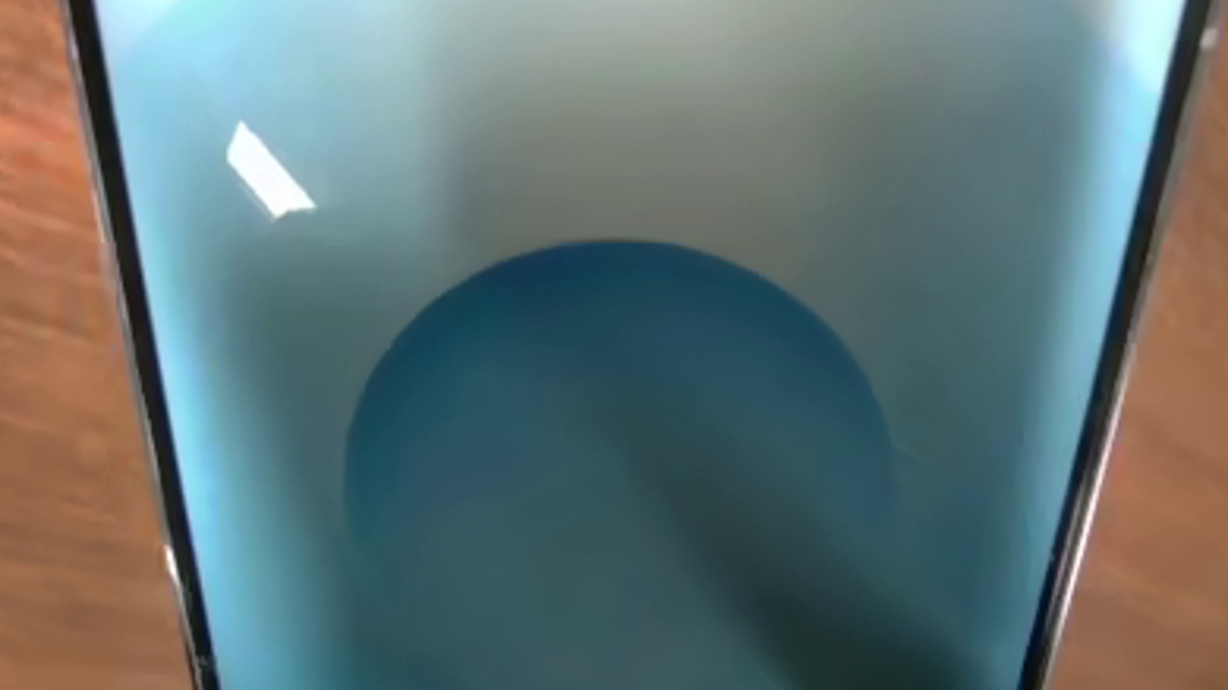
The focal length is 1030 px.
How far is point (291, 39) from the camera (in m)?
0.06
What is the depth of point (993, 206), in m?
0.07
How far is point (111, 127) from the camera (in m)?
0.07
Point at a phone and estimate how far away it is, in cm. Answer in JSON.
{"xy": [637, 149], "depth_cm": 6.7}
